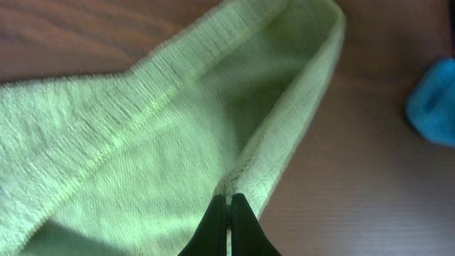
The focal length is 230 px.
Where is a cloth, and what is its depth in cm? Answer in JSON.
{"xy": [430, 107], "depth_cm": 21.9}
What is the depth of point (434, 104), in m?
0.218
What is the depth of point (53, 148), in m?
0.169
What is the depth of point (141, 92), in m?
0.173
